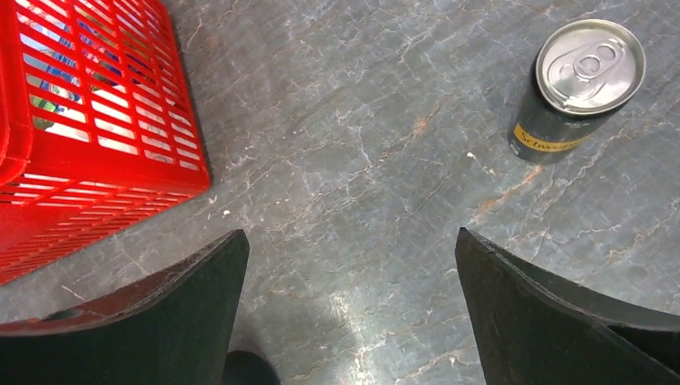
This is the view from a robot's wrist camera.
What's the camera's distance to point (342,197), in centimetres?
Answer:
Around 40.1 centimetres.
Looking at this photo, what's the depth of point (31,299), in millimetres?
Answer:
Approximately 524 millimetres.
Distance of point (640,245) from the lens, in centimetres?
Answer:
30.8 centimetres, roughly.
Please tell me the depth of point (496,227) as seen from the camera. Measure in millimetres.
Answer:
348 millimetres or so.
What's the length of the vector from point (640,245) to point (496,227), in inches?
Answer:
The distance is about 4.4 inches.
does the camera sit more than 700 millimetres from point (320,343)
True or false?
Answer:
false
